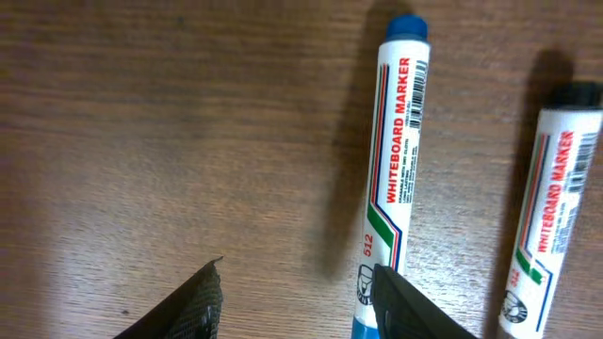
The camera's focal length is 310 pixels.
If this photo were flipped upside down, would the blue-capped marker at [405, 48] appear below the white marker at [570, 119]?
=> Yes.
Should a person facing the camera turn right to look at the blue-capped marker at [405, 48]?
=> No.
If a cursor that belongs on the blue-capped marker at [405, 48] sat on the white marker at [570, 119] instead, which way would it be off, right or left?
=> Right.
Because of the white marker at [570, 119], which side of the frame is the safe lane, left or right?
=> Left.
